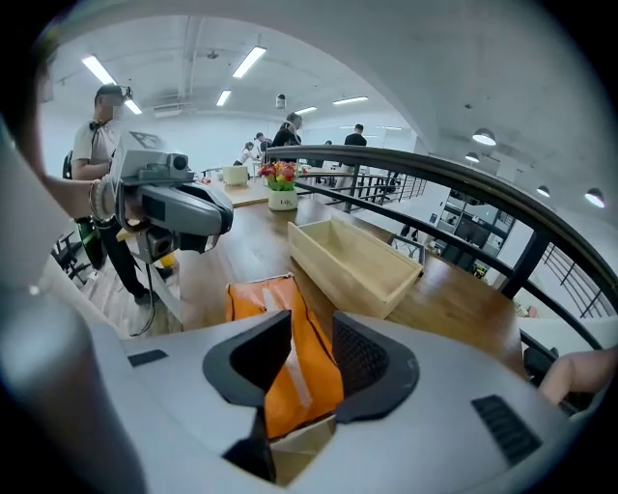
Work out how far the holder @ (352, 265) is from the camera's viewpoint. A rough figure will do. 28 centimetres
